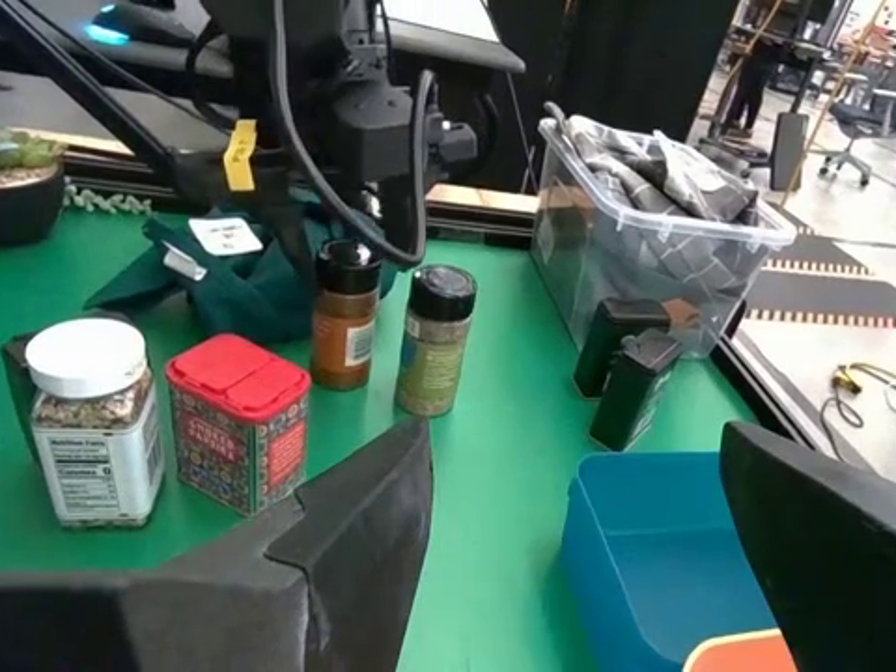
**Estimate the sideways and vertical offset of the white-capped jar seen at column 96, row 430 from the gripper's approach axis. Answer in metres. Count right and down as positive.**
-0.211, 0.082

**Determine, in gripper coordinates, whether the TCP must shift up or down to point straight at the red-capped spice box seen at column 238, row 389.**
down

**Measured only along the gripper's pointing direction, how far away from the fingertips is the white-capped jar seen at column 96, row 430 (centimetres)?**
15.0

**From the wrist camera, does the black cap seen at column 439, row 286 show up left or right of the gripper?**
left

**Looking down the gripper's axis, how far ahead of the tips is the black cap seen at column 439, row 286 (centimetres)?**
28.8

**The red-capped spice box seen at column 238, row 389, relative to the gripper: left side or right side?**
left

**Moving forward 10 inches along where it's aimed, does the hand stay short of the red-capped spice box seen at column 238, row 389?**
no

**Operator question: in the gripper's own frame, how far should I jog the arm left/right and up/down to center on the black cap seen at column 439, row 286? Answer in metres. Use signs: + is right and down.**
-0.068, 0.052

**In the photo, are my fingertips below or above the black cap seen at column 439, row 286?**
below

